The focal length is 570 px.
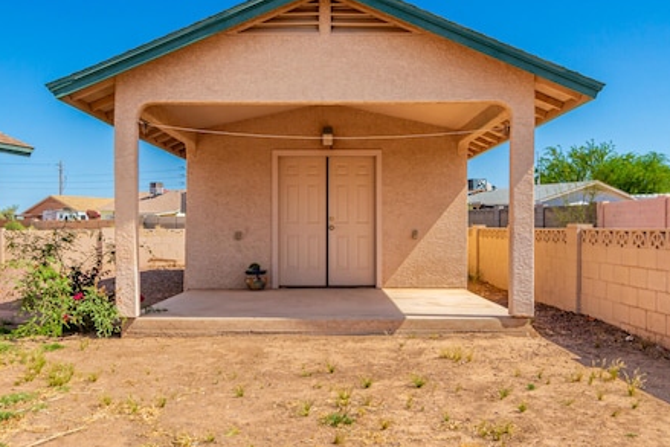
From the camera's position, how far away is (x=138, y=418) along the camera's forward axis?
4.36 metres

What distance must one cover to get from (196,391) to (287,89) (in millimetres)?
3967

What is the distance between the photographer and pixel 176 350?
6.68m

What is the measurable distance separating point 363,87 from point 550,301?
5.27m

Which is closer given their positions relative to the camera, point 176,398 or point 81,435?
point 81,435

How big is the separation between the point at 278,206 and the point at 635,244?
603cm

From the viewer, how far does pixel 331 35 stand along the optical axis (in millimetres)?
7323

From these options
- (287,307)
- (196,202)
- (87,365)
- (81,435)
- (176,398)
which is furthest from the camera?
(196,202)

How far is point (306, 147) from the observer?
10.8 m

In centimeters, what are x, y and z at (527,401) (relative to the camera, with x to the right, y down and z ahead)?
(162, 150, 481)

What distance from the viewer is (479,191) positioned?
4405 cm

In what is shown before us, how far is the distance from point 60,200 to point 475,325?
57438mm

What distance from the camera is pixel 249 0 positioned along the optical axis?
7.07 meters

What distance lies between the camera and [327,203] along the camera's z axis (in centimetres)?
1083

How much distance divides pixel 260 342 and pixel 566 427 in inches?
153

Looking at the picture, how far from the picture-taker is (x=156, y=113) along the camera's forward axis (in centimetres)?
854

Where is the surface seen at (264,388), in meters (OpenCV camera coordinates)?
(-0.64, 1.50, 5.17)

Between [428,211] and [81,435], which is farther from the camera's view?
[428,211]

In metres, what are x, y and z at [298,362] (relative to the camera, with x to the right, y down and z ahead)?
(-0.40, 1.50, 6.12)

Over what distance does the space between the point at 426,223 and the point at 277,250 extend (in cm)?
288

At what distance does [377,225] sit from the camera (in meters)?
10.8

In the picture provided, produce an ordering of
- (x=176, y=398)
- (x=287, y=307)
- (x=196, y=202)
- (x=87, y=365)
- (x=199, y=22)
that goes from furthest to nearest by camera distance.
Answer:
(x=196, y=202), (x=287, y=307), (x=199, y=22), (x=87, y=365), (x=176, y=398)

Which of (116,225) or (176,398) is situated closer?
(176,398)
